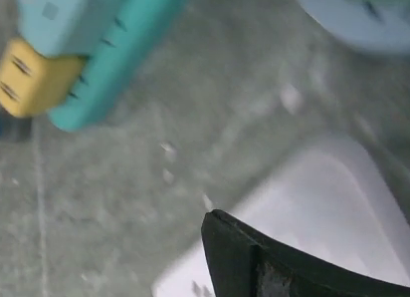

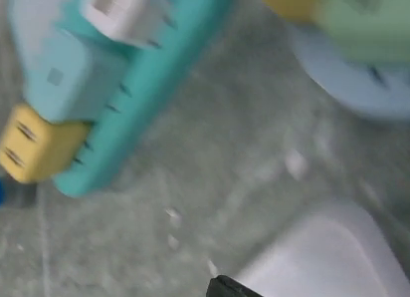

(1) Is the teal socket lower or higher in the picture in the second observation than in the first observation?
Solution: Lower.
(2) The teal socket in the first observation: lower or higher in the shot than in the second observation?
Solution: Higher.
